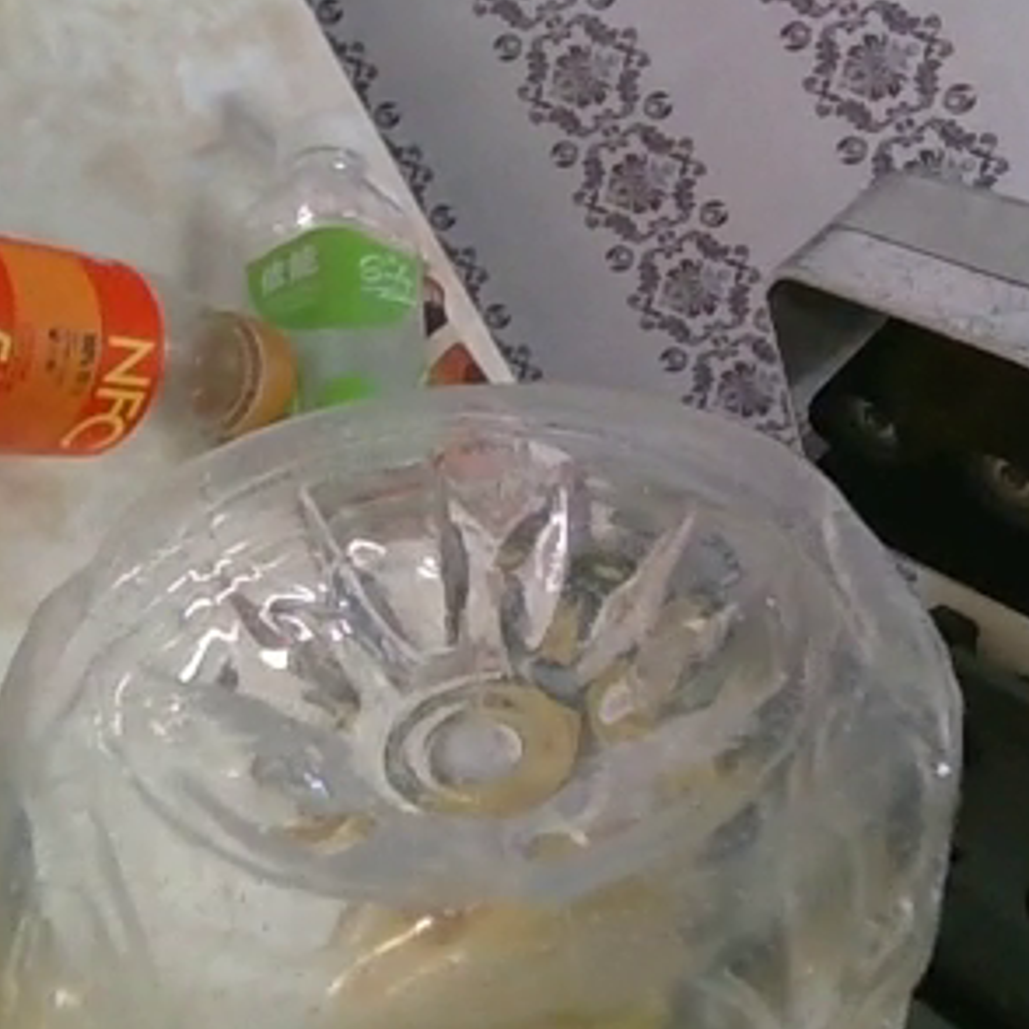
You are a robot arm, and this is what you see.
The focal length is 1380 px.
**Which is at a greater distance from the camera, the green label seen at column 327, row 281 or the red label seen at column 47, row 344?**
The green label.

**So how long's the green label seen at column 327, row 281? Roughly is fine.**
Around 6 centimetres.

